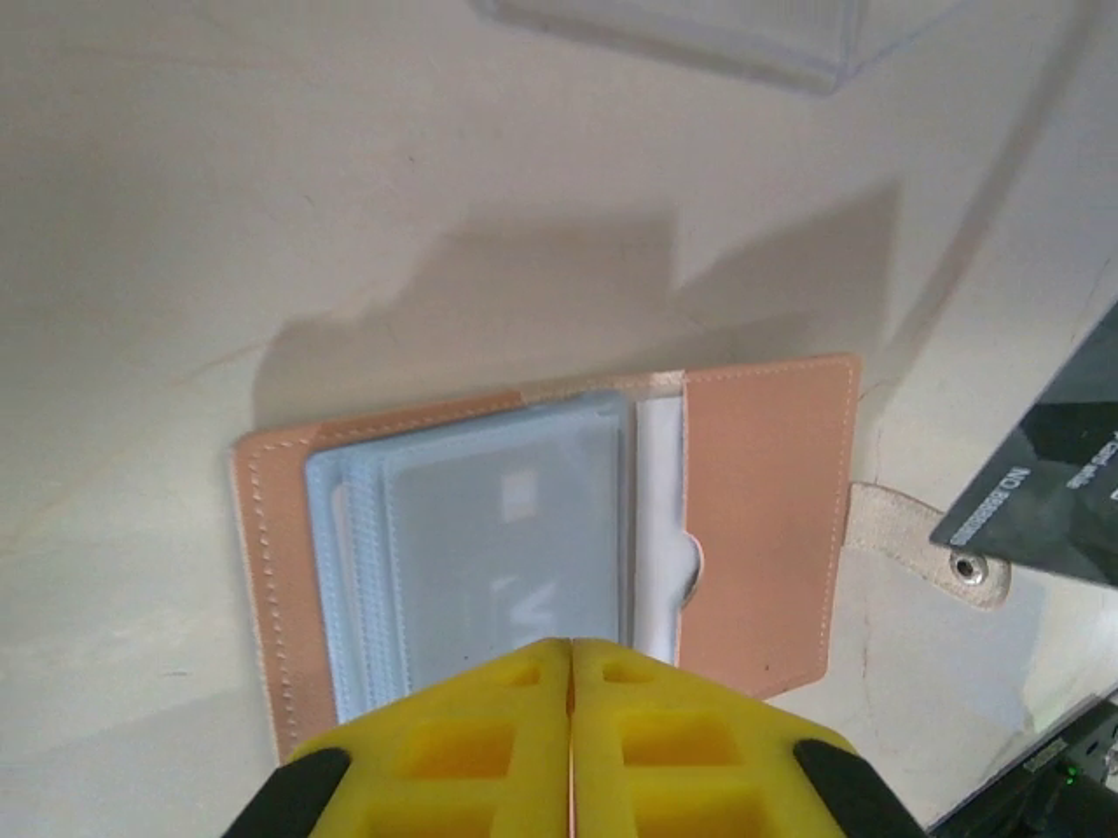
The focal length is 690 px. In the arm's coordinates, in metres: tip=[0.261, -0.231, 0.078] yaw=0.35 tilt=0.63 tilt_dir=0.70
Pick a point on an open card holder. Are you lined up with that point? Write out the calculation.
Open card holder: at (769, 507)
Where the gripper would land if lowered vertically: (426, 548)
Gap right in the picture: about 0.097 m
Gap up in the picture: about -0.013 m (measured in the arm's xy plane; from this camera angle, the point appears above the landing spot)
Picture right, in the arm's axes = (cos(yaw), sin(yaw)) = (cos(0.35), sin(0.35)) = (0.939, 0.343)
Picture up, in the arm's axes = (-sin(yaw), cos(yaw)) = (-0.343, 0.939)
Move = gap right * picture right + gap up * picture up = 0.097 * (0.939, 0.343) + (-0.013) * (-0.343, 0.939) = (0.096, 0.021) m
Goal = tip + move = (0.261, -0.231) + (0.096, 0.021) = (0.357, -0.210) m
Distance to move = sqrt(0.096^2 + 0.021^2) = 0.098 m
Lined up (within 0.02 m)? 0.098 >= 0.02, so no
